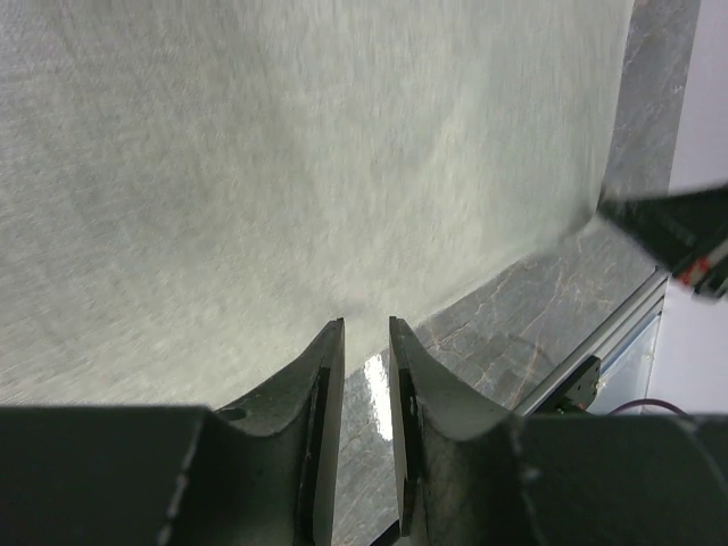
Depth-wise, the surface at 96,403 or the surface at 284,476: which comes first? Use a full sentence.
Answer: Weighing the surface at 96,403 against the surface at 284,476 for camera distance, the nearer is the surface at 284,476.
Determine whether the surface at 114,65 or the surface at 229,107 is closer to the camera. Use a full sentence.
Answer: From the camera's viewpoint, the closer of the surface at 114,65 and the surface at 229,107 is the surface at 114,65.
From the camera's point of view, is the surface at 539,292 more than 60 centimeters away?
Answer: No
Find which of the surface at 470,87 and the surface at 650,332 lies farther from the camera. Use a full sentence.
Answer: Between the surface at 650,332 and the surface at 470,87, the one that lies farther from the camera is the surface at 650,332.
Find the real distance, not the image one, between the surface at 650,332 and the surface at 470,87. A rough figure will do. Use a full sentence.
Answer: The distance from the surface at 650,332 to the surface at 470,87 is 56 centimeters.
